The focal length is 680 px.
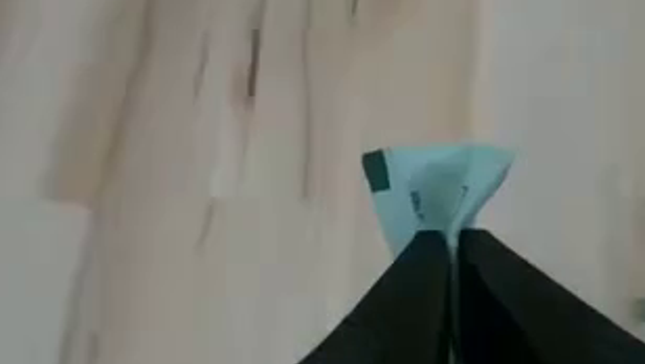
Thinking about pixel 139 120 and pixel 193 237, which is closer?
pixel 193 237

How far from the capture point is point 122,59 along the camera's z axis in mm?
264

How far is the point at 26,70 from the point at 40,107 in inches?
0.77

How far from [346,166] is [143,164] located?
0.075 m

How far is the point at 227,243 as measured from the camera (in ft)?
0.751

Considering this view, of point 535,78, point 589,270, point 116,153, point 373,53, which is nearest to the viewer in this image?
point 589,270

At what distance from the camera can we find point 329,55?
23.7cm

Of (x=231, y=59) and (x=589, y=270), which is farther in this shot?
(x=231, y=59)

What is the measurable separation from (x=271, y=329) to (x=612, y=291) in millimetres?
103

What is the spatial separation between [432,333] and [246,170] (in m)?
0.169

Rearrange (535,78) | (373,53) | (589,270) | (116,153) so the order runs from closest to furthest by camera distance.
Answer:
(589,270)
(535,78)
(373,53)
(116,153)

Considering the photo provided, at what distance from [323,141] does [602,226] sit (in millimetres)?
93

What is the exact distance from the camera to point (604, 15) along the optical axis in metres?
0.210

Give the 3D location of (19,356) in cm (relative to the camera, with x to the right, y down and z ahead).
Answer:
(-10.0, 5.8, 24.0)

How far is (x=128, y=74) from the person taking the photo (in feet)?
0.857

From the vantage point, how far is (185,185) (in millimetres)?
240

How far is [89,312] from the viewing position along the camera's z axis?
0.237 metres

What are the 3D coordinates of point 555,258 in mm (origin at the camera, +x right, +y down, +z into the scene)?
(69, 22, 194)

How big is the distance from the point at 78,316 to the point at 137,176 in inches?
1.98

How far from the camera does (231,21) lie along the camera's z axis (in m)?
0.254

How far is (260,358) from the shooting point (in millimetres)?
214

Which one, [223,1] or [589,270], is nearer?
[589,270]

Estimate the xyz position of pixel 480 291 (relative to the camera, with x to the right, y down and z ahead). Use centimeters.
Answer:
(2.0, 1.4, 8.5)
